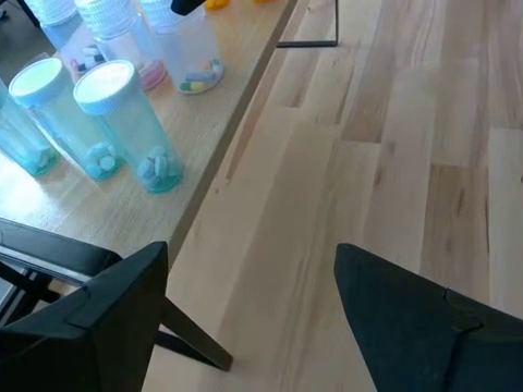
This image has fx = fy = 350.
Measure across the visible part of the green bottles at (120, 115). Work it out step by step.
Physical size ≈ 6.4 cm
Edges: (97, 67), (158, 192)
Size in pixels = √((158 - 97)² + (192 - 67)²) = 139 px
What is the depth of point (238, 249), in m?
0.318
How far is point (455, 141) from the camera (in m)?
0.322
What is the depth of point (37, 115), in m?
0.160
